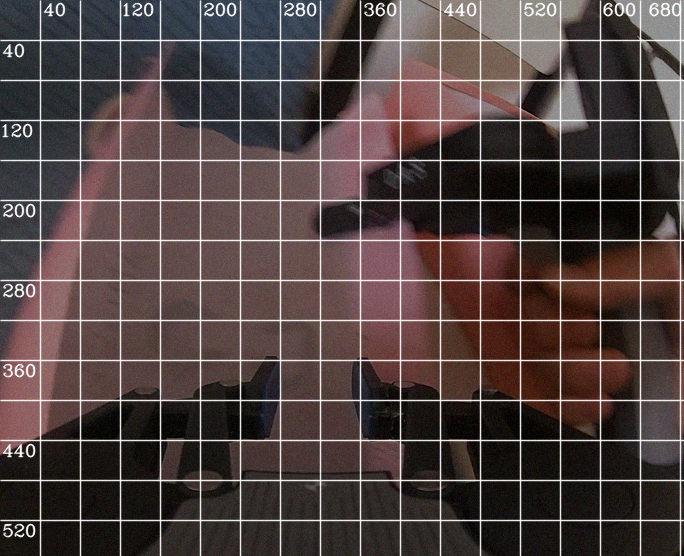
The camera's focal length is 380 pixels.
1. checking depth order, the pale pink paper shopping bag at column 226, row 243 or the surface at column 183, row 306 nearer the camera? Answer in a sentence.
It looks like the surface at column 183, row 306 is nearer.
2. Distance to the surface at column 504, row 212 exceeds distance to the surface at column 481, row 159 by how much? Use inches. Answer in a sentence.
The gap is 0.9 inches.
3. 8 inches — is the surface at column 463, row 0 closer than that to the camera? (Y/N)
N.
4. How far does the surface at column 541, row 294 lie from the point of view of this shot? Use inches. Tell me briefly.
Approximately 5.5 inches.
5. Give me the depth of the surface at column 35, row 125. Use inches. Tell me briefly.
Close to 8.5 inches.
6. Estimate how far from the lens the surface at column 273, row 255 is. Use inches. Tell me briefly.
Estimated at 9.8 inches.
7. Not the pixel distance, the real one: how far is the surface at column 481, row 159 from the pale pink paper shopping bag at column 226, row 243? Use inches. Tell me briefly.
Close to 6.9 inches.
